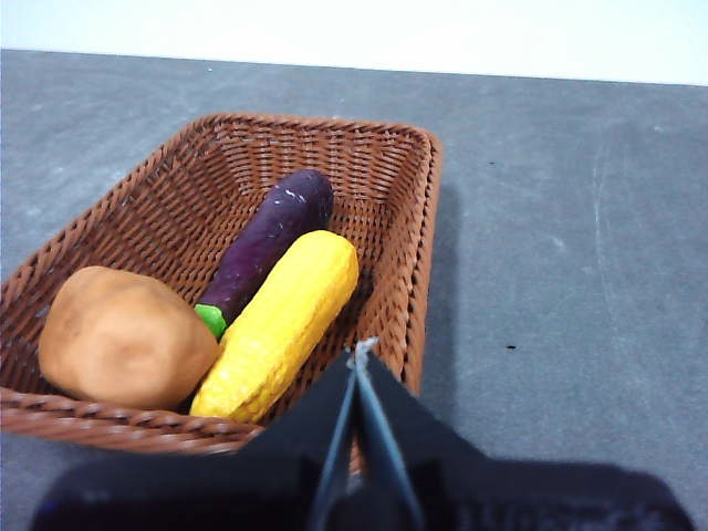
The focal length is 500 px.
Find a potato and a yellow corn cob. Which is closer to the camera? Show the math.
Potato: pixel (122, 340), depth ≈ 18.6 cm
Yellow corn cob: pixel (269, 342), depth ≈ 21.9 cm
Comparison: 18.6 < 21.9
Closer: potato
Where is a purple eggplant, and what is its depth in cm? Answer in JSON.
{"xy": [295, 207], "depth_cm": 30.9}
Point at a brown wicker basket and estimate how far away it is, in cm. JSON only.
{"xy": [166, 224], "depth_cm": 32.5}
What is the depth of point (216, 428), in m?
0.17
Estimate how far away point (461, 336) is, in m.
0.29
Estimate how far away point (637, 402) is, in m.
0.26
